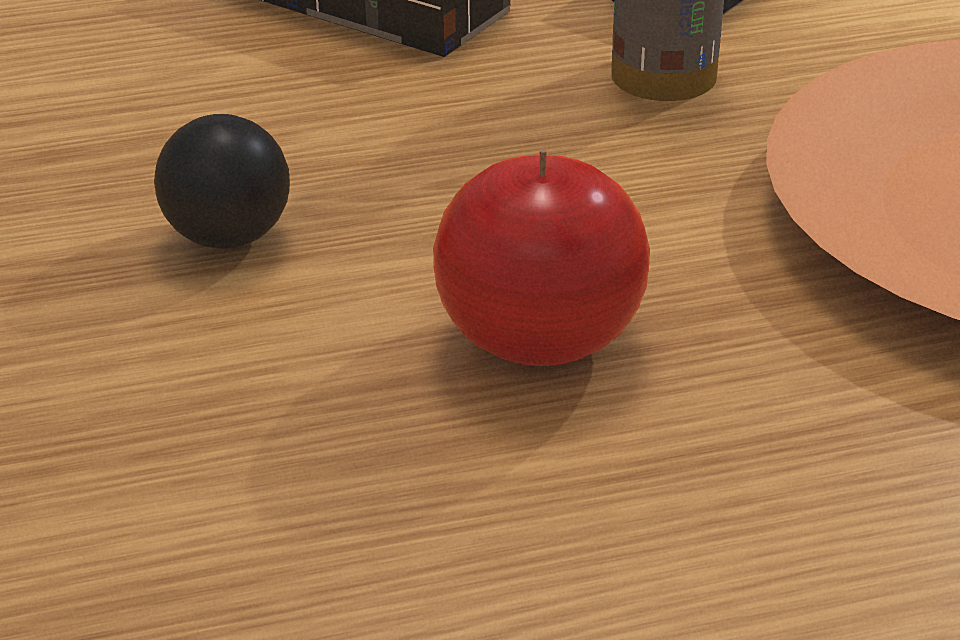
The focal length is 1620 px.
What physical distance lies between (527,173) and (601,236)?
3.8 centimetres

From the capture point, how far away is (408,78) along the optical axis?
2.677 feet

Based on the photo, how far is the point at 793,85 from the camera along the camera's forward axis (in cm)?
80.7

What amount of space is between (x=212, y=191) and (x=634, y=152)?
0.208m

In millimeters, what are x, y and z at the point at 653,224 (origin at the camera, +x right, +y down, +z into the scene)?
(76, -42, 708)

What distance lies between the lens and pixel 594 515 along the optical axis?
0.562 metres

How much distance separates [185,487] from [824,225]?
0.284 meters

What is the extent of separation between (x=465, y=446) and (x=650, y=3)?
0.277m

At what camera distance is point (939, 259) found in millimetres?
678

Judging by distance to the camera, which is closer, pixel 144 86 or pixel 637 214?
pixel 637 214

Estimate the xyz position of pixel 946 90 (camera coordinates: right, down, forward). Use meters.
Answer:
(0.224, -0.110, 0.776)

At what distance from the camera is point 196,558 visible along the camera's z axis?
54.7 centimetres

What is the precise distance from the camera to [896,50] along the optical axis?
2.578ft

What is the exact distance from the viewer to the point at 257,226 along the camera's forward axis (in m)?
0.673

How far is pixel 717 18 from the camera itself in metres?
0.782

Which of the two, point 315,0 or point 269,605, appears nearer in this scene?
point 269,605

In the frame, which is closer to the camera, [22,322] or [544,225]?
[544,225]

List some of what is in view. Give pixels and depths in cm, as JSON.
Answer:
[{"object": "ball", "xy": [222, 181], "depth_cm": 65.7}]
